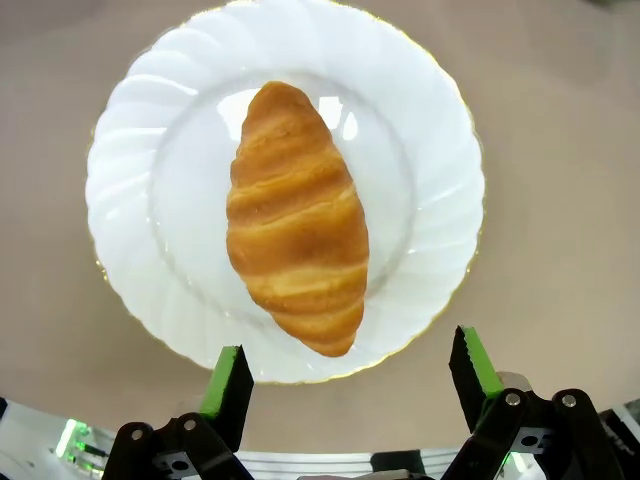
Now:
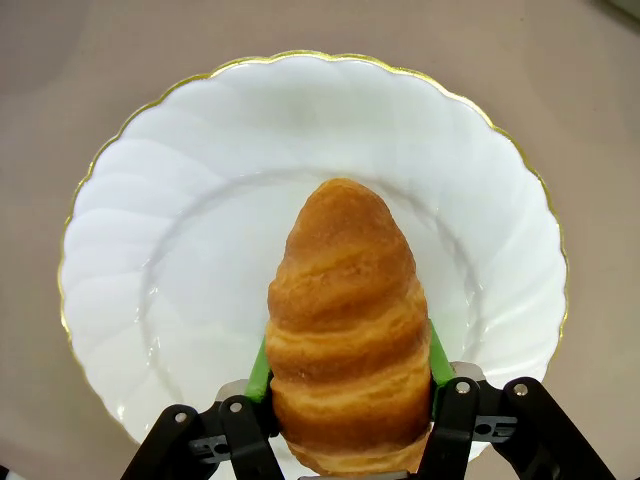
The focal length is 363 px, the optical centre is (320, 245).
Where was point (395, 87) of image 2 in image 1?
[341, 18]
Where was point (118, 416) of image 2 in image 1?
[121, 293]
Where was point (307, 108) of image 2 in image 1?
[282, 31]
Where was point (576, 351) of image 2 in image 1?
[510, 240]
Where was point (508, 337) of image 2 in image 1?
[440, 208]
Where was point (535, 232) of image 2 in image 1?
[451, 120]
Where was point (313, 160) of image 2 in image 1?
[285, 66]
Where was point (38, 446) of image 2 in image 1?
[36, 363]
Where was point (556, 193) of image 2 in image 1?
[472, 99]
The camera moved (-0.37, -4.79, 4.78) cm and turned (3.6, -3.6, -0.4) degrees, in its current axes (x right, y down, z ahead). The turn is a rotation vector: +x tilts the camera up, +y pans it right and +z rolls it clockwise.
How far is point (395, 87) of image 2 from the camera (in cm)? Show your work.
In image 1: (341, 18)
Lens distortion: too large to triangulate
Depth by eye ≈ 10.7 cm
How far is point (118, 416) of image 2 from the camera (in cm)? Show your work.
In image 1: (121, 293)
Lens distortion: too large to triangulate
Depth by eye ≈ 15.4 cm
